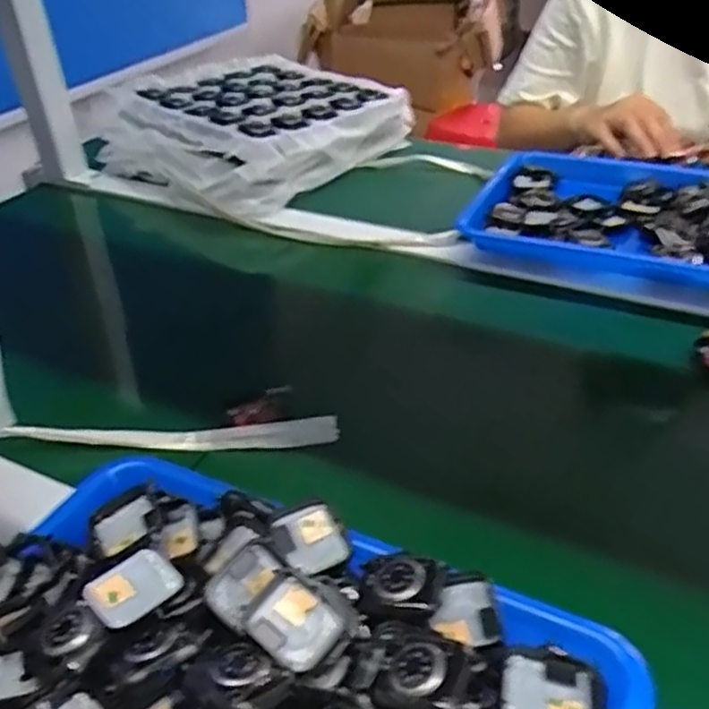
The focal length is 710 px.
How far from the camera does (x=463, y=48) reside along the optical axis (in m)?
1.82

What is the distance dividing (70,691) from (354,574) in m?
0.14

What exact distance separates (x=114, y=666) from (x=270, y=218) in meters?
0.53

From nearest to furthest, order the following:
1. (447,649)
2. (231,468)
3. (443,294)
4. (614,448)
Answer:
(447,649), (231,468), (443,294), (614,448)

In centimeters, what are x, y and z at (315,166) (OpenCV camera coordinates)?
(-4.5, -21.6, 82.0)

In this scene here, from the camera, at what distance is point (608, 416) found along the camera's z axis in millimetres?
1064

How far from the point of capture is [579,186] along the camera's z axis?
770mm

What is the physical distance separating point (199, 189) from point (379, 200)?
0.781 ft

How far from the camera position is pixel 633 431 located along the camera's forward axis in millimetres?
1069

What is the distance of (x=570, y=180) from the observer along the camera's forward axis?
772 millimetres

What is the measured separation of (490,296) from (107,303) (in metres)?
0.58

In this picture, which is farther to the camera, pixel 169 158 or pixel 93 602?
pixel 169 158

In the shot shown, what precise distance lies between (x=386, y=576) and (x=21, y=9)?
70.1cm

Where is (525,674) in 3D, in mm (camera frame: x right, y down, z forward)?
(76, 143, 319)

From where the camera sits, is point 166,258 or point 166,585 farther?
point 166,258

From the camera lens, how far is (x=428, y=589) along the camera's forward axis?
13.78 inches

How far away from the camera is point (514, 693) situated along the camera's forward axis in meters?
0.31

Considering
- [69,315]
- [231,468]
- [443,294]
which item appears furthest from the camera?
[69,315]

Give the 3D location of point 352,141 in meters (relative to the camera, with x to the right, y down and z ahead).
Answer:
(-0.003, -0.255, 0.857)

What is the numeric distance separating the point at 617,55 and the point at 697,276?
428 millimetres

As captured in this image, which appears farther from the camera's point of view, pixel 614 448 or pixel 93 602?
pixel 614 448

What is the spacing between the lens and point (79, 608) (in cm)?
35.1

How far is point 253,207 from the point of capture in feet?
2.56
